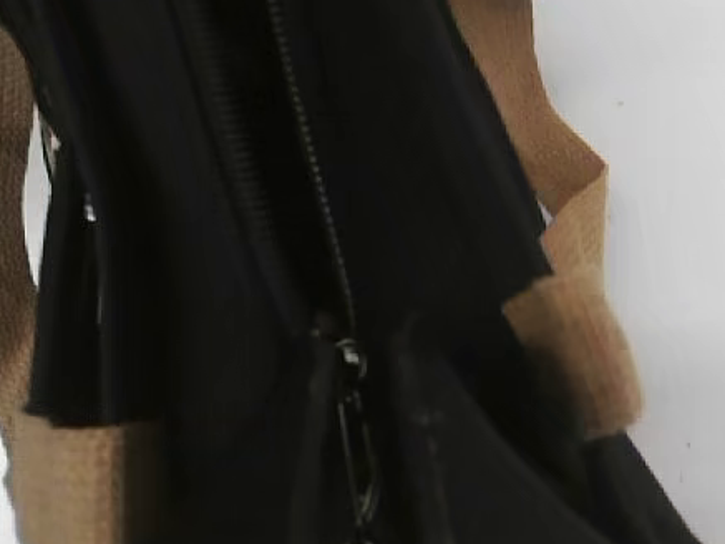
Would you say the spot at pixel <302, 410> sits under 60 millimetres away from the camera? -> no
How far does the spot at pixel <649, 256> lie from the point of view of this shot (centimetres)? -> Around 31.7 centimetres.
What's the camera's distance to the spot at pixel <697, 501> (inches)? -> About 11.9 inches from the camera.
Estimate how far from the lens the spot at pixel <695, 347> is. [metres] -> 0.310 metres, roughly.
